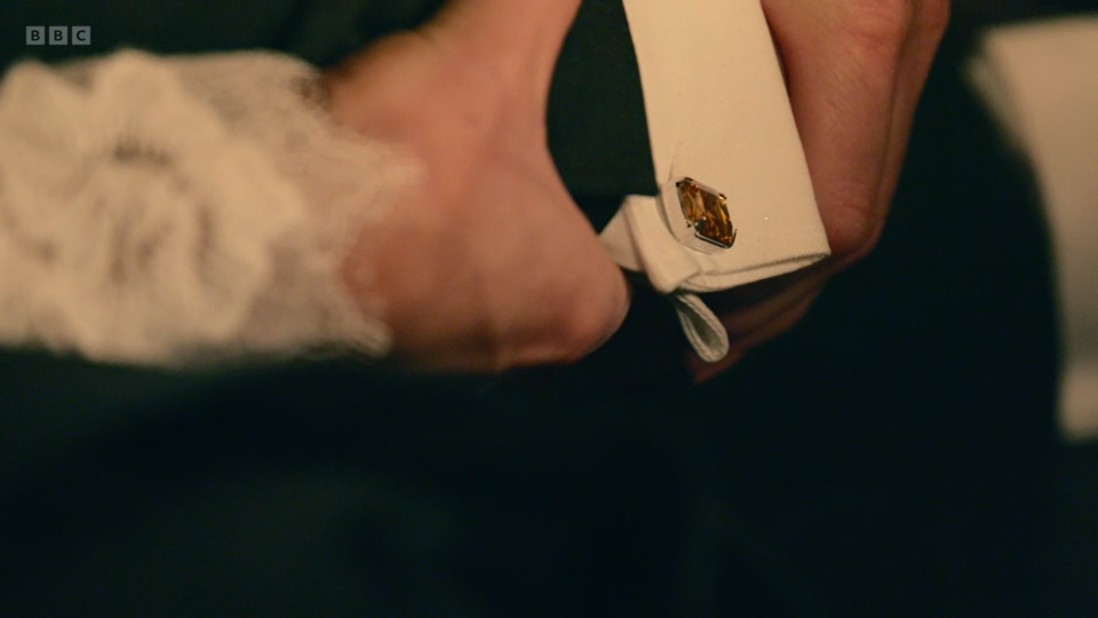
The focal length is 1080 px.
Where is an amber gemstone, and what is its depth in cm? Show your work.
Position in the image: (706, 213)
Edge pixels: (682, 180), (731, 245)
Size in pixels = sqrt((731 - 682)^2 + (245 - 180)^2) = 81 px
Real size ≈ 1.7 cm
Depth = focal length * real size / size in pixels = 1080 * 1.7 / 81 = 22.7 cm
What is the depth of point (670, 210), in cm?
21.8
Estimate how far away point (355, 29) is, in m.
0.207
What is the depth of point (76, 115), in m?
0.166
